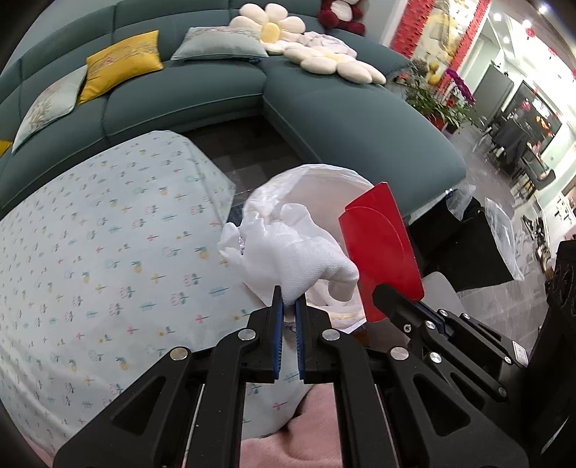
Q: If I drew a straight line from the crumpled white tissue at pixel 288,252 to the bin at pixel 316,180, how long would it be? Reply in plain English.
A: approx 0.276 meters
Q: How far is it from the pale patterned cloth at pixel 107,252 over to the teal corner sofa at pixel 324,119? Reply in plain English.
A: 0.658 meters
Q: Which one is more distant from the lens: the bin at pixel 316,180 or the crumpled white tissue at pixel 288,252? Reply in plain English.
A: It would be the bin.
